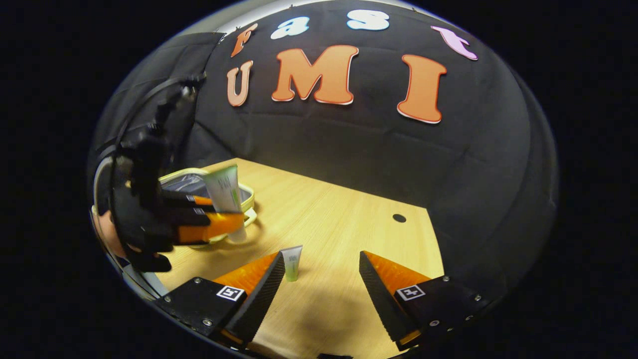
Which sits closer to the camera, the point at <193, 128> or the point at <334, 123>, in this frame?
the point at <334, 123>

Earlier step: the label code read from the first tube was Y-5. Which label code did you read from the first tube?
The label code read from the first tube was Y-5.

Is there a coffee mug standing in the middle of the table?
No, there isn't.

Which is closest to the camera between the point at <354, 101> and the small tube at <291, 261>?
the small tube at <291, 261>

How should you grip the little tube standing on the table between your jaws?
Close the jaws gently around its sides so that it isn't squeezed or knocked over.

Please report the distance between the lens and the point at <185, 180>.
about 48.0 centimetres

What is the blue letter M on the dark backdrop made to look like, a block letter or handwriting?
The M is orange, not blue; it's a block letter.

